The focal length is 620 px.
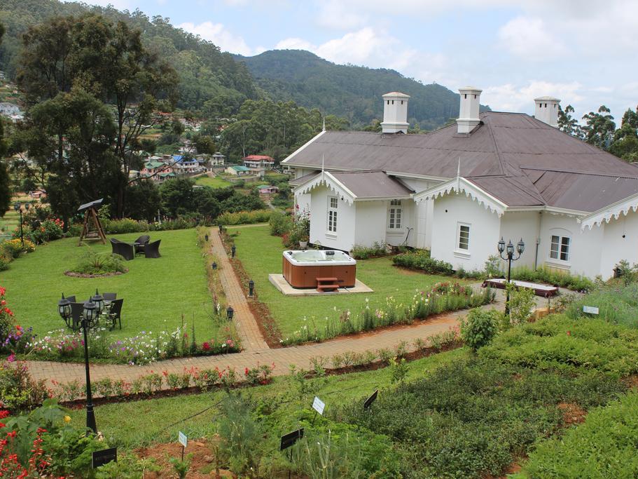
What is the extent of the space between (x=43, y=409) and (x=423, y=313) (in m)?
9.95

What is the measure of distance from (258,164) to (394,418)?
2537 inches

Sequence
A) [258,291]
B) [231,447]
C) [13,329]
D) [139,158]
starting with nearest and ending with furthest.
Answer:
[231,447], [13,329], [258,291], [139,158]

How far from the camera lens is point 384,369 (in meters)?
11.7

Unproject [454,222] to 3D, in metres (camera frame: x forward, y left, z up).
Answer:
(21.59, -4.74, 0.59)

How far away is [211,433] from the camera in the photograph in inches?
323

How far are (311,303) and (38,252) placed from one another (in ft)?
44.0

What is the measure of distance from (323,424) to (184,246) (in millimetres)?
19751

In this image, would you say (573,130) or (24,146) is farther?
(573,130)

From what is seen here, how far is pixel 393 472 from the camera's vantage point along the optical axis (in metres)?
6.70

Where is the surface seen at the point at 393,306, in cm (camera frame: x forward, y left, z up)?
(1562, -190, -171)

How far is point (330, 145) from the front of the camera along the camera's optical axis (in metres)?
32.0

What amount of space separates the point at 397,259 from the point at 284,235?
24.1 feet

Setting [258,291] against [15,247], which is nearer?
[258,291]

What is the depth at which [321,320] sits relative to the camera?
15.1m

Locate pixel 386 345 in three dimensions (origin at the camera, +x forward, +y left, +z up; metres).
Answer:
(13.50, -1.47, -2.32)

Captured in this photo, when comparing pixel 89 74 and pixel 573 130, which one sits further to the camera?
pixel 573 130

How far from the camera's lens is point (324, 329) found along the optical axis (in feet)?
46.8

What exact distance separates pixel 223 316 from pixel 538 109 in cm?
2030

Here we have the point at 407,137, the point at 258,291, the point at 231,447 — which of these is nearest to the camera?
the point at 231,447

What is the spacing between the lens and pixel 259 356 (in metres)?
12.7

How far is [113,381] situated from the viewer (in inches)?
428

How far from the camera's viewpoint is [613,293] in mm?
13496
